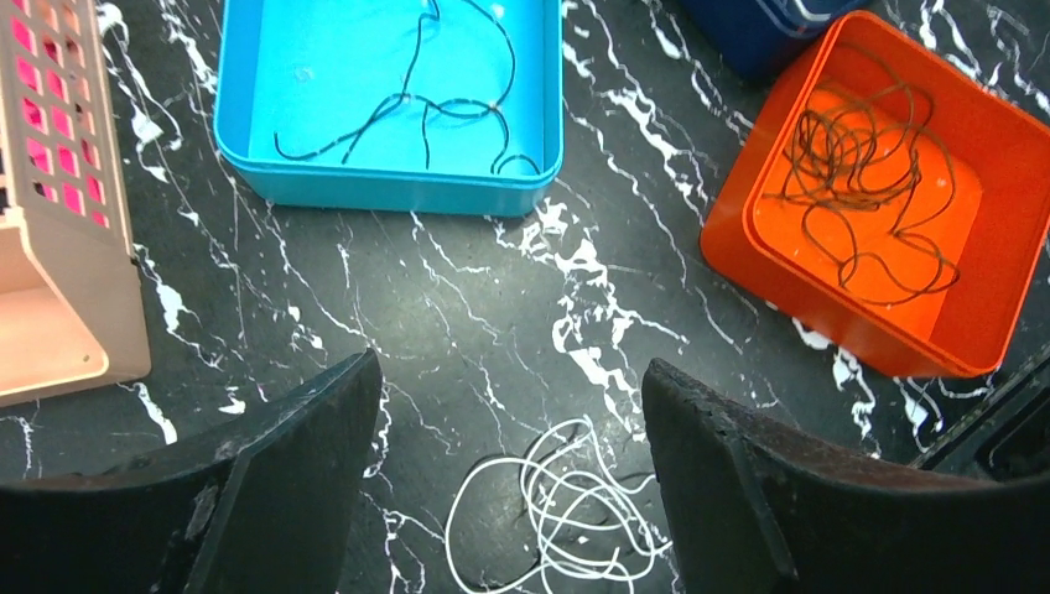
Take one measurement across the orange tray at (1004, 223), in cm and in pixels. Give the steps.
Actual span ~ 19.2 cm
Edge pixels: (821, 332), (974, 84)
Span in the image = sqrt((974 - 821)**2 + (332 - 84)**2) = 291 px
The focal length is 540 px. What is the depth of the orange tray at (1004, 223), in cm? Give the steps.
Distance = focal length * actual span / span in the image = 540 * 19.2 / 291 = 35.6 cm
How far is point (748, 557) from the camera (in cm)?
8.2
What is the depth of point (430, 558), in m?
0.305
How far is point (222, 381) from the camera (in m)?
0.303
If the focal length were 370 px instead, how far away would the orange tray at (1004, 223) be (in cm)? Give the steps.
Distance = focal length * actual span / span in the image = 370 * 19.2 / 291 = 24.4 cm
